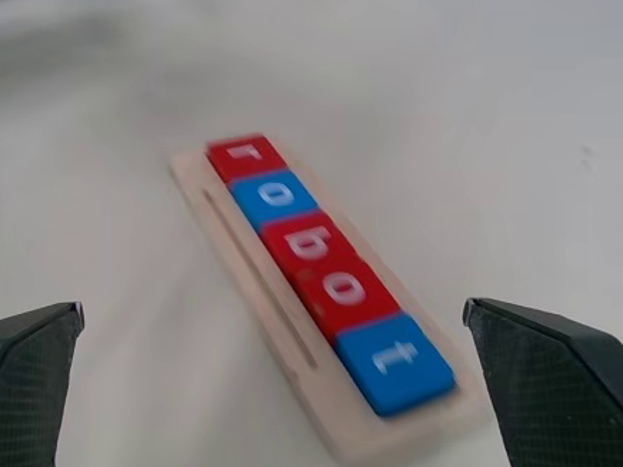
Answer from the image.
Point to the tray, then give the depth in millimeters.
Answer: (x=272, y=303), 211 mm
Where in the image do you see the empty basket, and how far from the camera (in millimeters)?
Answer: not in this picture
